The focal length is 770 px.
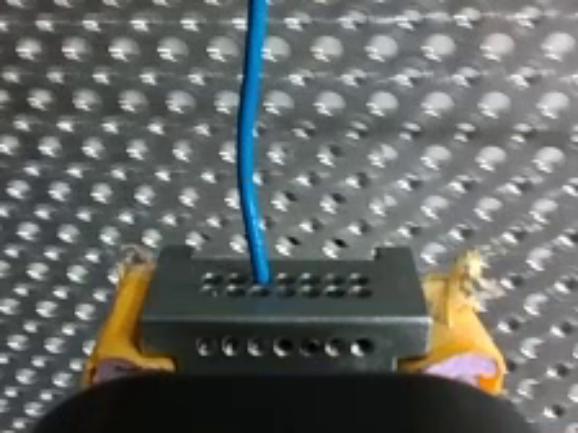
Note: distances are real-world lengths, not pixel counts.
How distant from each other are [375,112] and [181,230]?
100 millimetres

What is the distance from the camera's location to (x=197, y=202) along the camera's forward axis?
1.084 ft

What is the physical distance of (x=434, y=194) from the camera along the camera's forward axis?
30.4 centimetres

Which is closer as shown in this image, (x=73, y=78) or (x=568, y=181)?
(x=568, y=181)

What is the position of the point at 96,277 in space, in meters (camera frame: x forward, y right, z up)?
(0.358, -0.089, -0.028)

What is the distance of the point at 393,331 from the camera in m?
0.12

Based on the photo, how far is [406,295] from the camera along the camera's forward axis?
0.12 meters

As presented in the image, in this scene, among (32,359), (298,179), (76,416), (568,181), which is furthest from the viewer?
(32,359)

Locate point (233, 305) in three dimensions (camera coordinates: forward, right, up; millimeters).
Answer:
(122, -9, -14)

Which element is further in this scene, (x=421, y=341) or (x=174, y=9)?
(x=174, y=9)

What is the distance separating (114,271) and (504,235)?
172mm

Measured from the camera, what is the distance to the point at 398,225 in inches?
12.30

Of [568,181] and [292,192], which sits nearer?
[568,181]

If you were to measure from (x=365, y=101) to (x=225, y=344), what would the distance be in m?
0.19

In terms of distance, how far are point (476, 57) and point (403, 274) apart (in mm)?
170

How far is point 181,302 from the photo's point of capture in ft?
0.40

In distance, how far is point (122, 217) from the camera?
0.34 metres

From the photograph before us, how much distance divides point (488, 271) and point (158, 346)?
21.6cm

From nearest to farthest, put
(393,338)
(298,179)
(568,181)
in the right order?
(393,338), (568,181), (298,179)

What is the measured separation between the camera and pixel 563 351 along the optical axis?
0.32 meters

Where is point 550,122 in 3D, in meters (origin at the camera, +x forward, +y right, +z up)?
(0.283, 0.094, 0.034)

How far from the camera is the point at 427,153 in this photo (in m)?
0.30

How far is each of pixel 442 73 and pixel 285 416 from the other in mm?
222
